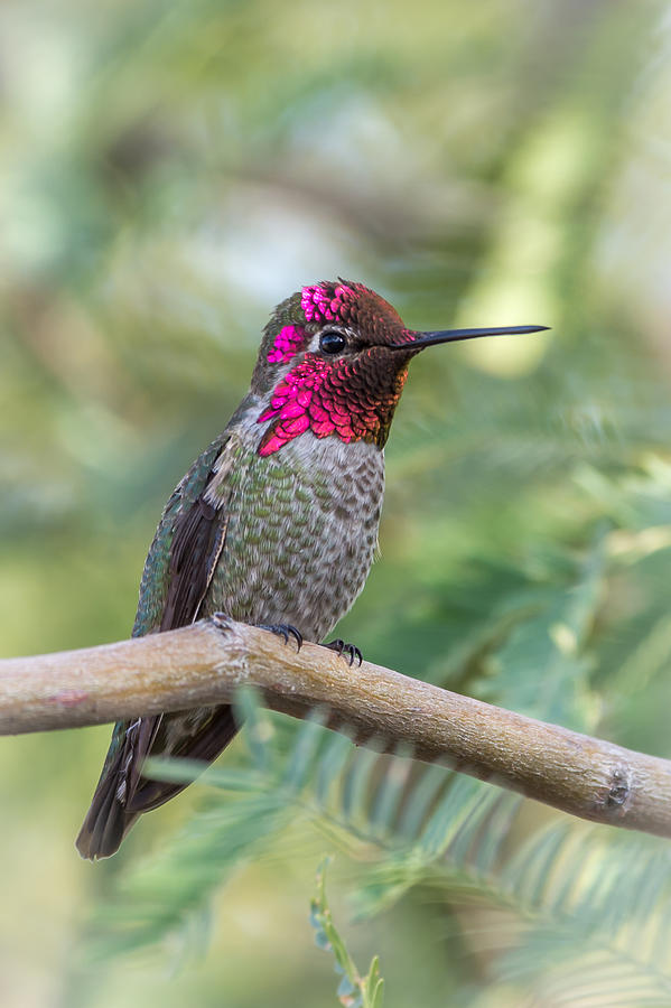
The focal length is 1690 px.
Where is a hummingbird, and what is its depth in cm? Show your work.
Location: (269, 516)
Edges: (99, 857), (381, 297)
Apparent size = sqrt((381 - 99)^2 + (857 - 297)^2) = 627 px
Real size: about 9.0 cm
Depth = focal length * real size / apparent size = 1690 * 9.0 / 627 = 24.3 cm
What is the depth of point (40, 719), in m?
0.155
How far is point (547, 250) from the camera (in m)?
0.268
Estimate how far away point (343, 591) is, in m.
0.244
